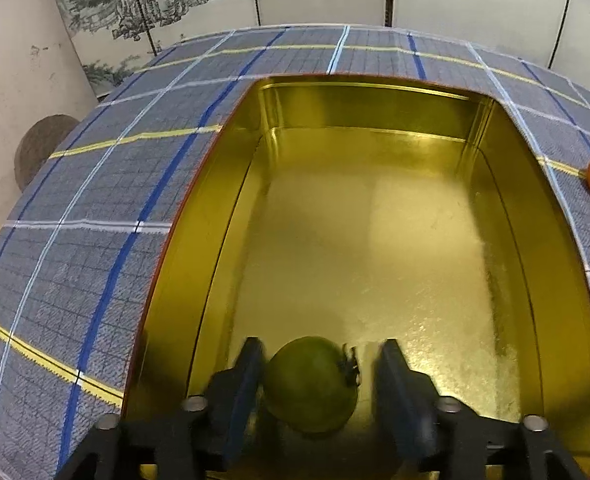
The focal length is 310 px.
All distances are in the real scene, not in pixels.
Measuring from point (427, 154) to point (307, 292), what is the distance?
13.5 cm

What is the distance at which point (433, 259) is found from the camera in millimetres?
151

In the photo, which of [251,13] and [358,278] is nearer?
[358,278]

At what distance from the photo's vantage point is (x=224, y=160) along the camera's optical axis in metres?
0.159

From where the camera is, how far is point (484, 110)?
0.566 ft

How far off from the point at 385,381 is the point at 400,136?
182 millimetres

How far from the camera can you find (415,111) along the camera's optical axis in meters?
0.195

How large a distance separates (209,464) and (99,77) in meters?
1.710

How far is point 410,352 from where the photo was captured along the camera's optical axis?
12.4cm

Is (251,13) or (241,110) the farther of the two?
(251,13)

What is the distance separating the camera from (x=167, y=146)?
0.243 m

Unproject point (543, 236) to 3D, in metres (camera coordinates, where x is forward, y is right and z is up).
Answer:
(0.116, 0.126, 0.005)

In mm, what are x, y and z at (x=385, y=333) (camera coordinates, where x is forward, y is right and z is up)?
(131, 42, -43)

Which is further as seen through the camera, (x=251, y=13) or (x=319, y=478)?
(x=251, y=13)

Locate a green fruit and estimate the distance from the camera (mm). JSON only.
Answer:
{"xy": [311, 384], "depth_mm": 95}

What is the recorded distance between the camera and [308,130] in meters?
0.222

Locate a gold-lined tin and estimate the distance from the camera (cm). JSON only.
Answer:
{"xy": [546, 208], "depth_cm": 11.4}

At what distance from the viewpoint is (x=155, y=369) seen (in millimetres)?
97

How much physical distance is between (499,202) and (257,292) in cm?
16.3
